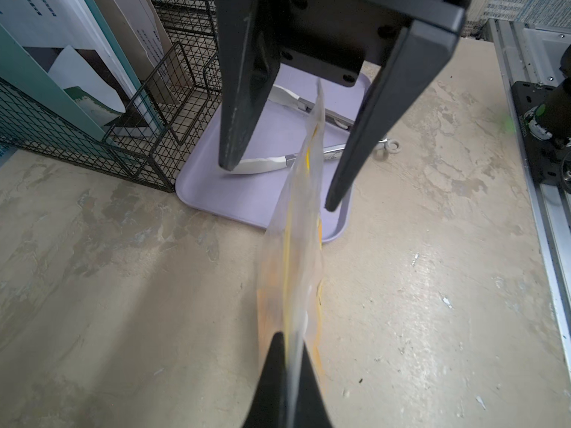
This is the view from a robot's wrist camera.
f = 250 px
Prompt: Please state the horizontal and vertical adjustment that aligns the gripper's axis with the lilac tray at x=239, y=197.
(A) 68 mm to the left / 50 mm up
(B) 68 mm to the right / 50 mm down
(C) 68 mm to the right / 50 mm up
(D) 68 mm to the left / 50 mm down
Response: D

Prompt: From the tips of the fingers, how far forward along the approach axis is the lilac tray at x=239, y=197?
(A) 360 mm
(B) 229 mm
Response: B

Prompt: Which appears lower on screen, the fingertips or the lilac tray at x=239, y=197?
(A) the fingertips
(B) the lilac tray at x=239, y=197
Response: A

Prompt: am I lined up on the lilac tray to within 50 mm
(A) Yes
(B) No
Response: B

